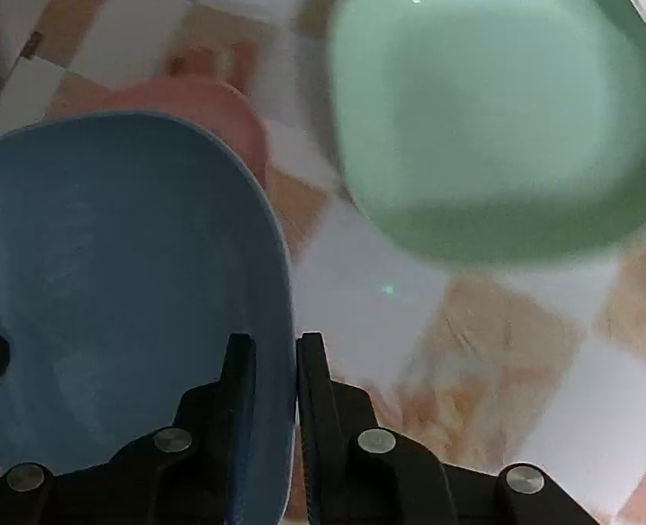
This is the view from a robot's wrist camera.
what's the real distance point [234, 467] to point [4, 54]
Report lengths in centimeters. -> 149.1
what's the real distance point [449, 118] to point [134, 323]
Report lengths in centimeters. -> 15.1
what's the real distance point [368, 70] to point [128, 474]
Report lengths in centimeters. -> 19.2
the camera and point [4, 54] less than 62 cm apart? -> no
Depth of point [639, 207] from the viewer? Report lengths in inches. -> 6.6
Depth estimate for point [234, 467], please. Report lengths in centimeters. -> 7.6
